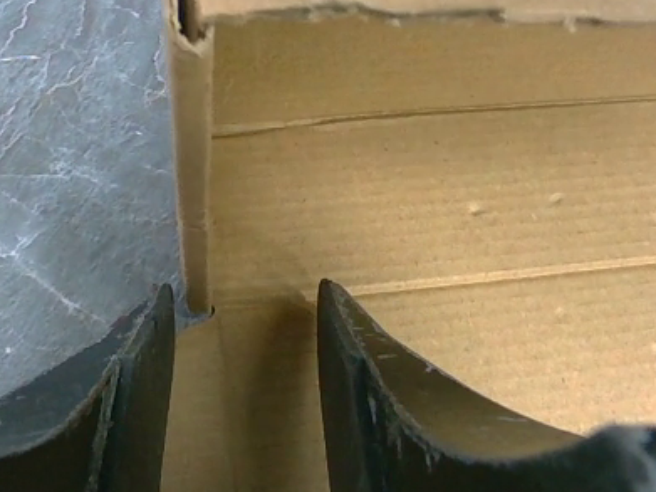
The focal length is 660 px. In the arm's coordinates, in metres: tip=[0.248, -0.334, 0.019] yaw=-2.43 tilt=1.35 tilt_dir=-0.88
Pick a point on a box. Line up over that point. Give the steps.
Box: pixel (473, 89)
Spot straight below the gripper: (243, 313)
Offset right in the image: about 0.062 m
Offset up in the image: about 0.060 m
Image right, in the arm's axes = (cos(yaw), sin(yaw)) = (cos(-2.43), sin(-2.43)) = (-0.757, -0.653)
Image up, in the arm's axes = (-sin(yaw), cos(yaw)) = (0.653, -0.757)
Move = offset right * image right + offset up * image up = 0.062 * (-0.757, -0.653) + 0.060 * (0.653, -0.757) = (-0.008, -0.086) m
New position = tip + move = (0.248, -0.334) + (-0.008, -0.086) = (0.240, -0.420) m
Length of the move = sqrt((-0.008)^2 + (-0.086)^2) = 0.086 m
Lined up before moving (within 0.02 m)? 0.086 >= 0.02, so no
